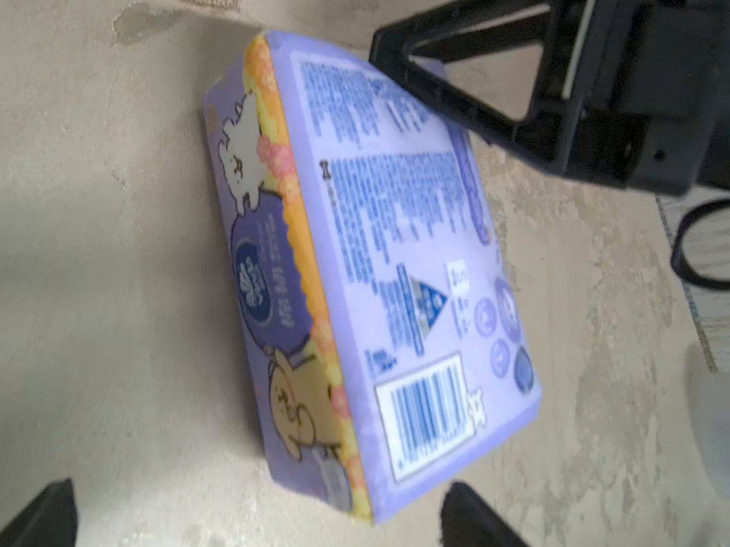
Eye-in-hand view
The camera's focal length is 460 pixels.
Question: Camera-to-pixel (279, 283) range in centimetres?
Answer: 13.8

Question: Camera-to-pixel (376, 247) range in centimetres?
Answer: 14.4

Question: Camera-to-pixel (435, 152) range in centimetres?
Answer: 17.6

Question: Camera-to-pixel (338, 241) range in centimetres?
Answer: 13.4

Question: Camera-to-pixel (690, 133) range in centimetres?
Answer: 14.4

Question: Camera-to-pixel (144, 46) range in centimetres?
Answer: 14.4

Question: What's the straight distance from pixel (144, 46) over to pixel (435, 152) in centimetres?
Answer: 11.2

